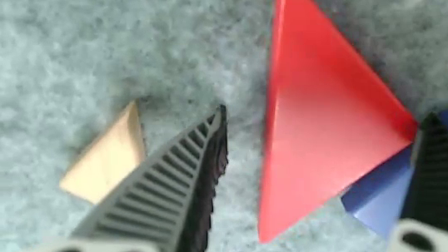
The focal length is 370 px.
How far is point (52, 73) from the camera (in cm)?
10.7
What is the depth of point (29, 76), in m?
0.11
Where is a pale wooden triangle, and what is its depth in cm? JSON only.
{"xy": [106, 157], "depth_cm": 11.0}
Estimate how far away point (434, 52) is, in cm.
11.5
